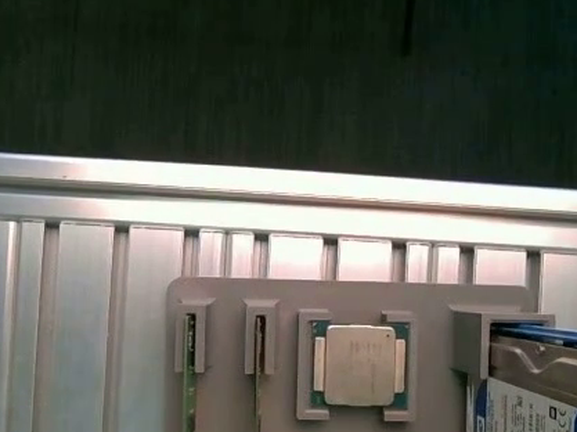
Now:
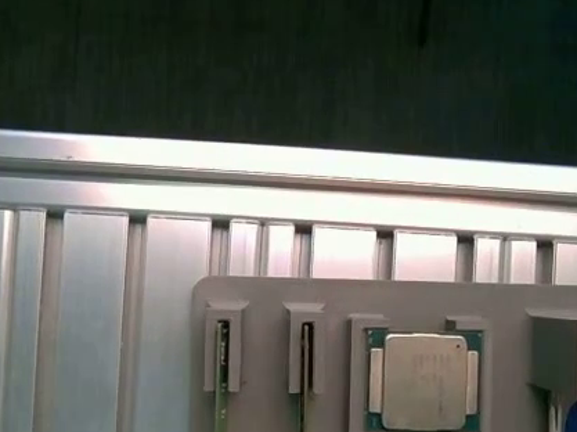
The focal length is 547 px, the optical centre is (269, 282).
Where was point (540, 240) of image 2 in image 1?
[463, 246]
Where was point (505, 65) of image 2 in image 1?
[485, 74]
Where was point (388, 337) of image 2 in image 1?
[329, 327]
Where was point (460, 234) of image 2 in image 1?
[394, 241]
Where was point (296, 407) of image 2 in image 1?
[250, 386]
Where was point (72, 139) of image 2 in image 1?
[68, 161]
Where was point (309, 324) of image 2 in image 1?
[261, 317]
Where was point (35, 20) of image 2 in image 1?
[34, 31]
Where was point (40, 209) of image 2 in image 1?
[40, 221]
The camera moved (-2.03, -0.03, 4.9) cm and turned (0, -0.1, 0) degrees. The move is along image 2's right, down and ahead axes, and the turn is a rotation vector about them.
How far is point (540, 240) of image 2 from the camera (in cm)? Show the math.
Match in image 1: (463, 246)
Lens distortion: small
Without the rotation = (463, 246) rotated by (0, 0.1, 0) degrees = (464, 246)
Disparity in x = 464 - 540 = -76 px
Pixels from centre = 464 - 269 = 195 px
Depth = (focal length * move right - pixels from centre * move ahead) / disparity = (547 * (-2.03) - 195 * 4.9) / (-76) = (-1110.41 - 955.5) / (-76) = -2065.91 / (-76) = 27.2 cm
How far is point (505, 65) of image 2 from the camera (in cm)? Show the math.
Match in image 1: (485, 74)
Lens distortion: small
Without the rotation = (485, 74) rotated by (0, 0.1, 0) degrees = (486, 74)
Disparity in x = 486 - 505 = -19 px
Pixels from centre = 486 - 269 = 217 px
Depth = (focal length * move right - pixels from centre * move ahead) / disparity = (547 * (-2.03) - 217 * 4.9) / (-19) = (-1110.41 - 1063.3) / (-19) = -2173.71 / (-19) = 114.4 cm
